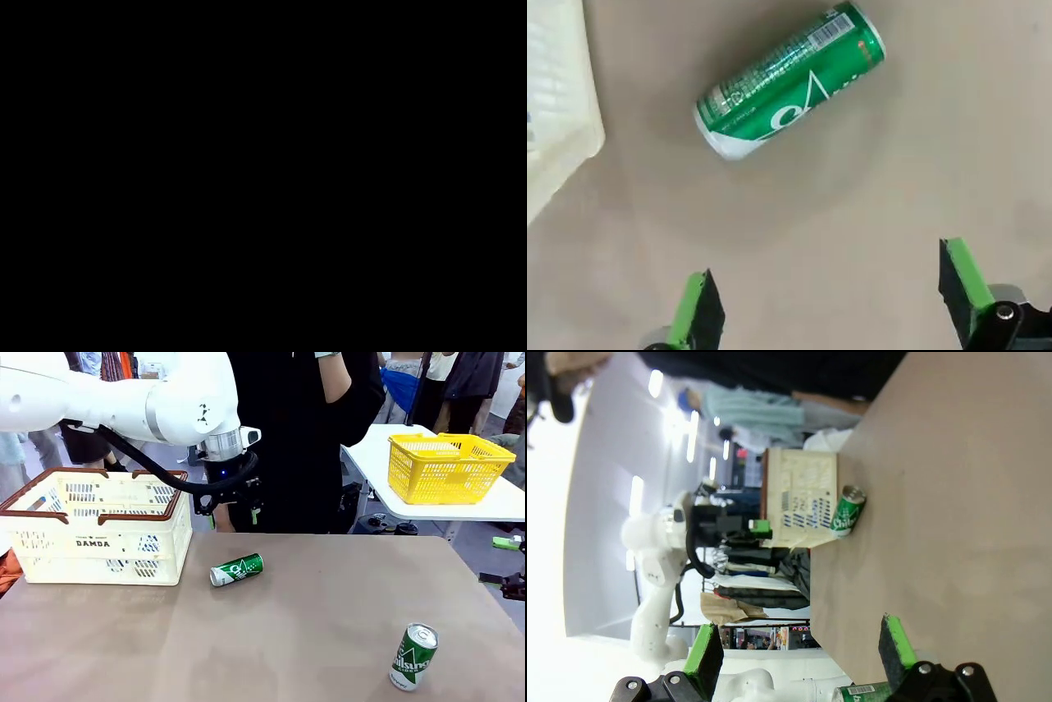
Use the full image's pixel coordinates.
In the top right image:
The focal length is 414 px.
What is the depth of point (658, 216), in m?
0.332
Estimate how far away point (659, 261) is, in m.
0.347
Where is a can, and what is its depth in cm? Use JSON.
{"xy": [791, 81], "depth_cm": 26.0}
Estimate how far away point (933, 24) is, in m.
0.312
